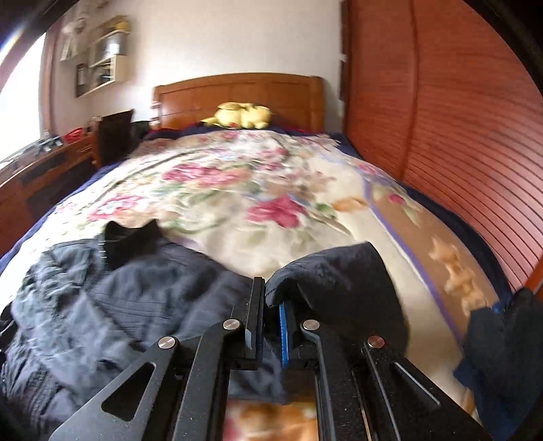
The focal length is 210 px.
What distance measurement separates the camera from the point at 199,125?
126.7 cm

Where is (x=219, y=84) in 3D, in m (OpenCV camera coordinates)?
(-0.398, -1.140, 1.319)

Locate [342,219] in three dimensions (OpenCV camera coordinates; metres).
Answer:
(0.150, -0.023, 0.423)

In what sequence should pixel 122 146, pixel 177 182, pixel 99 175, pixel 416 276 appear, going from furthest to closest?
pixel 122 146 > pixel 99 175 > pixel 177 182 > pixel 416 276

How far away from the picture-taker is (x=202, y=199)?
516 millimetres

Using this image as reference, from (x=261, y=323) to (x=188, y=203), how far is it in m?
0.484

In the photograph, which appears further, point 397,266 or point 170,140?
point 170,140

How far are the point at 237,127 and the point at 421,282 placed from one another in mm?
1360

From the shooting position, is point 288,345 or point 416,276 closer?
point 288,345

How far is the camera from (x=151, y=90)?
52.26 inches

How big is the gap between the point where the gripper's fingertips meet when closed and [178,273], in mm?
185

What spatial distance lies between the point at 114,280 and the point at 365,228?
0.459 metres

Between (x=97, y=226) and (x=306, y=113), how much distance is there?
60.40 inches

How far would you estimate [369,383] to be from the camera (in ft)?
0.164

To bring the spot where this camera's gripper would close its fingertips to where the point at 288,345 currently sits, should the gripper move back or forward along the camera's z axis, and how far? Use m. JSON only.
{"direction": "back", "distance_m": 0.059}

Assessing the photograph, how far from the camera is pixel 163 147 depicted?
1.145 meters

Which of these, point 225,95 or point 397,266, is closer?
point 397,266

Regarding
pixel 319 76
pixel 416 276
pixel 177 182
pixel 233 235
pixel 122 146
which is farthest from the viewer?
pixel 319 76

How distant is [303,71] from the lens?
132.9cm

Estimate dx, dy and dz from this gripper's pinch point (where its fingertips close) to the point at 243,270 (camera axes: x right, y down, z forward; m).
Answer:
(-0.041, 0.023, 0.185)

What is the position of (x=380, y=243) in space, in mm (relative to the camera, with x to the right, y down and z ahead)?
(201, 23, 346)

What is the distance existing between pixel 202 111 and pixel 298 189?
4.328 feet

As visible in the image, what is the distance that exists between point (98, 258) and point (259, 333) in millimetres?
389

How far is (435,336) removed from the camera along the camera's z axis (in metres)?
0.179

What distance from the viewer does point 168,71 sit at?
1.249 m

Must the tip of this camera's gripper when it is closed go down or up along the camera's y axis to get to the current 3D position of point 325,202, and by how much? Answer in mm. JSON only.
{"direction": "up", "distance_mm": 104}

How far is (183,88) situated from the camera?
131.2 centimetres
